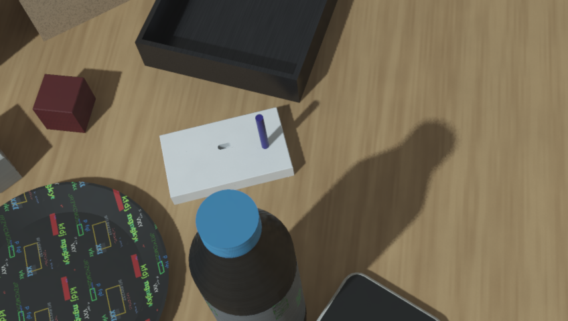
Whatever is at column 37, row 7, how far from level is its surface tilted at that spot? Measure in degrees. 90°.
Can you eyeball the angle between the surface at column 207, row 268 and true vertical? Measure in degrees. 25°.
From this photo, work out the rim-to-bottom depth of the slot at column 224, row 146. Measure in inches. 0.2 in.
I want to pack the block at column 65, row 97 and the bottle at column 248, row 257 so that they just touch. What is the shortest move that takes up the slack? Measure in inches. 6.8 in.
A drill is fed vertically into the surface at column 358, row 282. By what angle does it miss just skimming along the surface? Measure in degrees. 90°.
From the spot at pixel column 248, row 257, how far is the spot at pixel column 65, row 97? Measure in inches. 10.1 in.
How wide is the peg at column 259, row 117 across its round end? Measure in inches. 0.2 in.
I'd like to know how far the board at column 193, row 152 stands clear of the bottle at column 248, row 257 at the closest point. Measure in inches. 2.6 in.
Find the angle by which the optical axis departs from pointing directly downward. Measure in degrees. 27°.
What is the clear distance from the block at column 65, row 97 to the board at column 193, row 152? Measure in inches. 2.4 in.
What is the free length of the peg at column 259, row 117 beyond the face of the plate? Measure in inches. 1.6 in.
